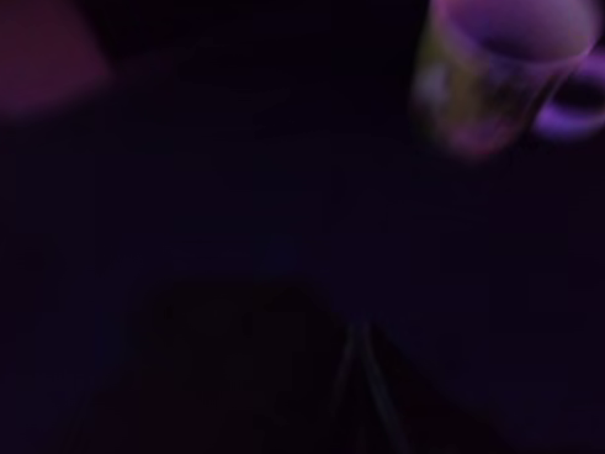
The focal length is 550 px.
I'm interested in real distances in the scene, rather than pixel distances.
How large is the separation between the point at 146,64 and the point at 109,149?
0.219ft

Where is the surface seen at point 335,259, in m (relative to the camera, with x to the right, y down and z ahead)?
(0.017, 0.017, 0.287)

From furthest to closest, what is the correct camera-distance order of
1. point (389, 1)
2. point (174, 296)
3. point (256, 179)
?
point (389, 1)
point (256, 179)
point (174, 296)

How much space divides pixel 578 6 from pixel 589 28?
0.015 meters

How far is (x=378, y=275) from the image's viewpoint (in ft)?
0.935

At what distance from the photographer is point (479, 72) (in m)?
0.254

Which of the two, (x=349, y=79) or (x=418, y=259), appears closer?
(x=418, y=259)

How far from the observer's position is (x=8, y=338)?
26.0cm

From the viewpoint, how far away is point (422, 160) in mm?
317

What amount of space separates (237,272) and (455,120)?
0.453 feet

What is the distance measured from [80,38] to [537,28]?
27.3cm

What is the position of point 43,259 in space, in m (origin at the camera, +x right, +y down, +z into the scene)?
(-0.123, 0.016, 0.276)

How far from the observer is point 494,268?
0.951ft

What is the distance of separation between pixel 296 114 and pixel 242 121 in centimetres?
3.1

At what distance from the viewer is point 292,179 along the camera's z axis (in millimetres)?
305

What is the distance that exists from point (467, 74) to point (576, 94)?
9.2 centimetres

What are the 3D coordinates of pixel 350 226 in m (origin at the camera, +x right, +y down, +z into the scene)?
(0.026, 0.000, 0.296)

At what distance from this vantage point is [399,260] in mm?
289

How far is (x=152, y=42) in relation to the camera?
0.349 metres

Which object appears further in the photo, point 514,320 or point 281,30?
point 281,30

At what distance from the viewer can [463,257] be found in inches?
11.49

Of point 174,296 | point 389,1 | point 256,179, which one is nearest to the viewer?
point 174,296

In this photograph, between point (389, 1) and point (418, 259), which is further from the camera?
point (389, 1)
